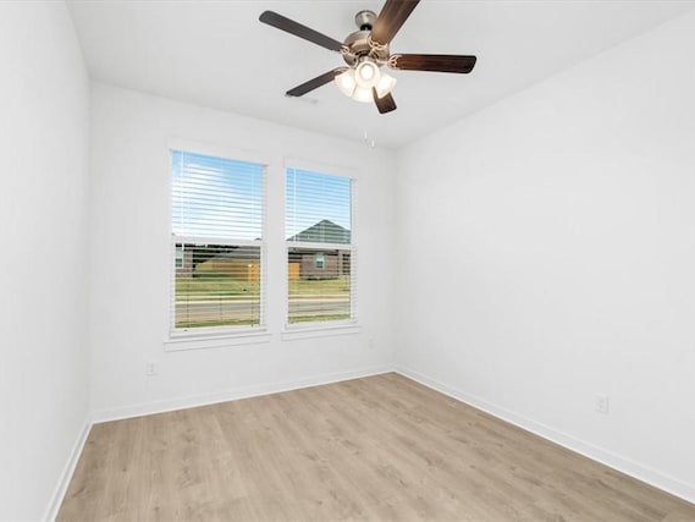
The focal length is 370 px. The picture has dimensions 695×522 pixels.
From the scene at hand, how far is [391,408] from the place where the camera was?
341 centimetres

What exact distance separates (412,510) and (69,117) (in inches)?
122

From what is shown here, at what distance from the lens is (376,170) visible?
4631 mm

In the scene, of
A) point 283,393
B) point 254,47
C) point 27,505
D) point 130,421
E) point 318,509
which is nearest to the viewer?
point 27,505

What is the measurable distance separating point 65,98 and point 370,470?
2972mm

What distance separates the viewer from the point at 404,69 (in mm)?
2147

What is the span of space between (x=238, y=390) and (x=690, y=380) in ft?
11.6

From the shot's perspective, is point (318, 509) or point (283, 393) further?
point (283, 393)

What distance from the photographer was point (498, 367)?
10.7ft

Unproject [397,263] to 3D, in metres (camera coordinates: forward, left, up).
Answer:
(4.67, -0.65, -0.03)

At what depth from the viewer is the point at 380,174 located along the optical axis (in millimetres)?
4657

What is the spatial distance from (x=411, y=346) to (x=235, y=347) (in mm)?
2026

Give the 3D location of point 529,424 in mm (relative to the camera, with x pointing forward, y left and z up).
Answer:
(2966, -1503, -1347)

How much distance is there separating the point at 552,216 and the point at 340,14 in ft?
6.98

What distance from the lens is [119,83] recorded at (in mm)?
3159

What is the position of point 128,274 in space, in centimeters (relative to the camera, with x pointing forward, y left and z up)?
(326, 191, -12)

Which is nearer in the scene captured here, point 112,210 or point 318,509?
point 318,509

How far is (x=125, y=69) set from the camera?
292 cm

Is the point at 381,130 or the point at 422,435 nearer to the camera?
the point at 422,435

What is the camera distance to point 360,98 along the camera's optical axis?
7.42 feet

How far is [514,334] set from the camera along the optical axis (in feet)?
10.3

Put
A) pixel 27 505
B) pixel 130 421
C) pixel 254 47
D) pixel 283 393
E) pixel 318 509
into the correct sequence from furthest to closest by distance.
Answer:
pixel 283 393 > pixel 130 421 > pixel 254 47 > pixel 318 509 > pixel 27 505

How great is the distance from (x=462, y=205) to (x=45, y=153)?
3269mm
